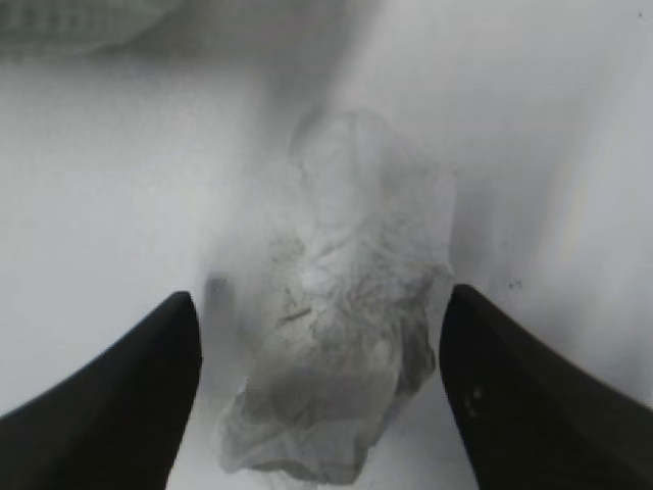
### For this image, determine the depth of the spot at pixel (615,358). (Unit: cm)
The camera is 13.1 cm from the spot at pixel (615,358).

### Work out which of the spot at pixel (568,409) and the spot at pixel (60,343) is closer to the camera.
The spot at pixel (568,409) is closer.

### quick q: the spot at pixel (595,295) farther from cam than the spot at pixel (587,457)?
Yes

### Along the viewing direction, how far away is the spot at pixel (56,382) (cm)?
Maybe 12.9 cm.

